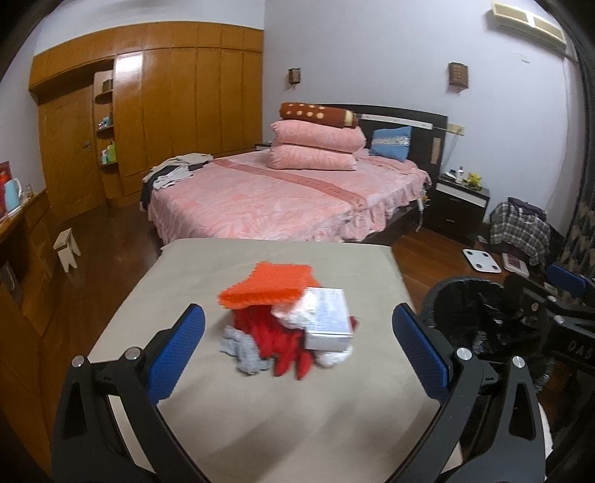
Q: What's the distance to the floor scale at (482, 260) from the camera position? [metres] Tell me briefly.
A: Depth: 1.33 m.
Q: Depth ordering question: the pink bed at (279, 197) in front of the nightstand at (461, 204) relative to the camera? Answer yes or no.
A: yes
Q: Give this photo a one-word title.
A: Bedroom
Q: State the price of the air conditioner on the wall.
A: Can't tell from the photo.
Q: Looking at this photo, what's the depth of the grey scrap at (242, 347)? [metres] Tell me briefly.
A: About 0.27 m from the camera.
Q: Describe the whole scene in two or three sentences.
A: A robot gripper with blue pads reaches over a pale tabletop holding a small pile of items, including something orange, red and grey fabric, and a whitish box. Behind it is a bedroom with a bed in pink covers, folded bedding stacked on top, and a dark nightstand. Wooden cabinets line the left side, and an air conditioner hangs high on the right wall.
